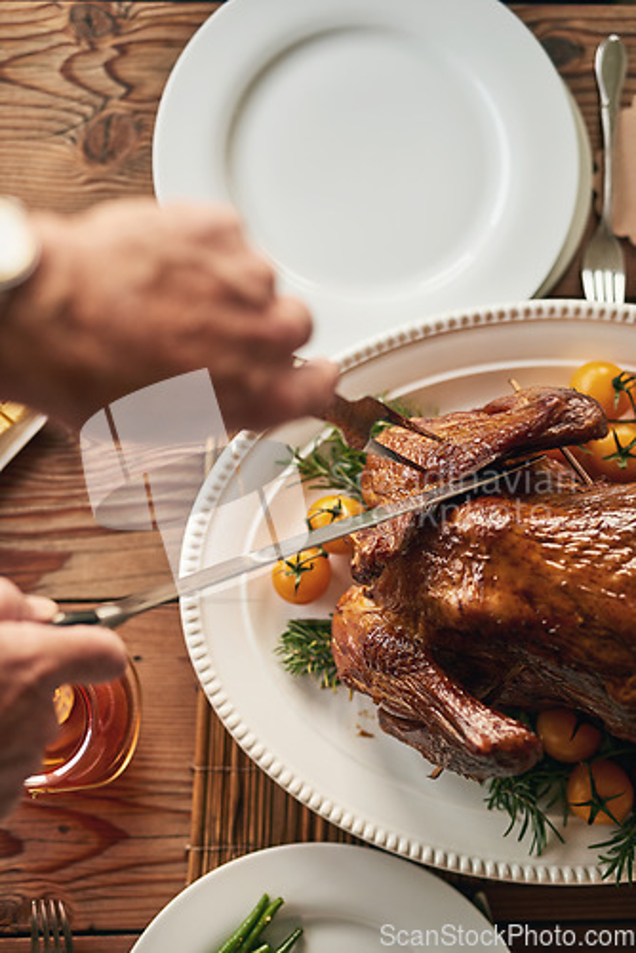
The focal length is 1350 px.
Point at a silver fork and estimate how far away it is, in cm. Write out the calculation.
Location: (604, 239)
Edge pixels: (602, 300), (612, 35)
Apparent span = √((612 - 602)² + (300 - 35)²) = 265 px
True span ≈ 18.4 cm
Distance = focal length · true span / apparent span = 1350 · 18.4 / 265 = 93.7 cm
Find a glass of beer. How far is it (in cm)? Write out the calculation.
Location: (90, 736)
Edge pixels: (46, 793), (136, 671)
Apparent span = √((136 - 46)² + (793 - 671)²) = 152 px
True span ≈ 10.0 cm
Distance = focal length · true span / apparent span = 1350 · 10.0 / 152 = 88.8 cm
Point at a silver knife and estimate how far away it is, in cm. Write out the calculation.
Location: (280, 549)
Edge pixels: (52, 622), (539, 458)
Apparent span = √((539 - 52)² + (622 - 458)²) = 514 px
True span ≈ 26.9 cm
Distance = focal length · true span / apparent span = 1350 · 26.9 / 514 = 70.7 cm
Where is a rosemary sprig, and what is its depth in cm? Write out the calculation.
Location: (530, 801)
Edge pixels: (520, 839), (543, 759)
Apparent span = √((543 - 520)² + (839 - 759)²) = 83 px
True span ≈ 5.3 cm
Distance = focal length · true span / apparent span = 1350 · 5.3 / 83 = 86.2 cm
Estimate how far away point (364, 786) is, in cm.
88.1
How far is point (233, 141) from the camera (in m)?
0.964
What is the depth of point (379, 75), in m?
0.967
